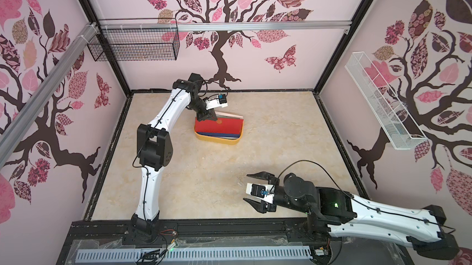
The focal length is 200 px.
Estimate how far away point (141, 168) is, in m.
0.607
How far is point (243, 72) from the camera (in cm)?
119.7
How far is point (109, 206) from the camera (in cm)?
82.1
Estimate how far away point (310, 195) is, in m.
0.488
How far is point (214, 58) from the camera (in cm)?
112.8
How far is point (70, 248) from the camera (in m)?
0.725
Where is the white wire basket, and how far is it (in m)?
(393, 119), 0.760 m
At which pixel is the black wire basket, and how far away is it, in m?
(104, 46), 1.001 m
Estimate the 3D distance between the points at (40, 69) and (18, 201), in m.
0.403
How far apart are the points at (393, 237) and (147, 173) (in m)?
0.702
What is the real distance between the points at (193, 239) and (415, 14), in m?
1.107
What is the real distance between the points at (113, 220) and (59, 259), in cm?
19.3
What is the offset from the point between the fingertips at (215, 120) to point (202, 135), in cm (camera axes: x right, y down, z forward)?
-6.2, 8.0, 5.9
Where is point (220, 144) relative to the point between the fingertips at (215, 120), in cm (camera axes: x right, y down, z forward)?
2.6, 12.6, 8.2
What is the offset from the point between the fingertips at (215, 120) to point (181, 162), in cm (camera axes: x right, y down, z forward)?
-16.2, 20.4, 3.9
